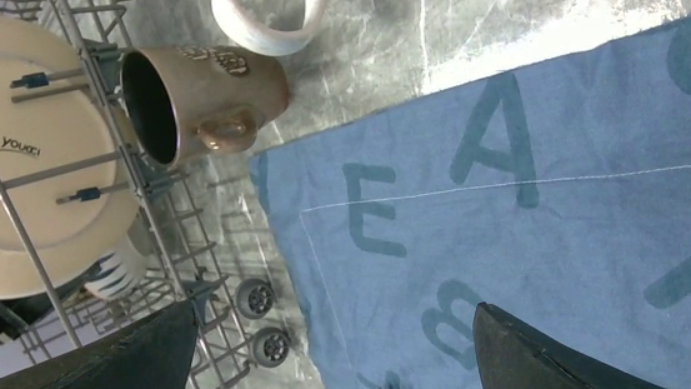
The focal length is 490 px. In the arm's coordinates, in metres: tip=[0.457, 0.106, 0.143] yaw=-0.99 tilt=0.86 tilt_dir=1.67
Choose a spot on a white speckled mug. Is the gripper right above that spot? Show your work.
White speckled mug: pixel (285, 41)
Spot straight below the gripper: (530, 206)
Gap right in the picture ~ -0.100 m
Gap up in the picture ~ 0.066 m
Picture right, in the arm's axes = (cos(yaw), sin(yaw)) = (cos(-0.99), sin(-0.99)) = (0.549, -0.836)
Picture up, in the arm's axes = (-sin(yaw), cos(yaw)) = (0.836, 0.549)
Move = gap right * picture right + gap up * picture up = -0.100 * (0.549, -0.836) + 0.066 * (0.836, 0.549) = (0.000, 0.120) m
Goal = tip + move = (0.457, 0.106) + (0.000, 0.120) = (0.457, 0.226) m
Length of the move = sqrt(0.000**2 + 0.120**2) = 0.120 m
Lined up (within 0.02 m)? 0.120 >= 0.02, so no
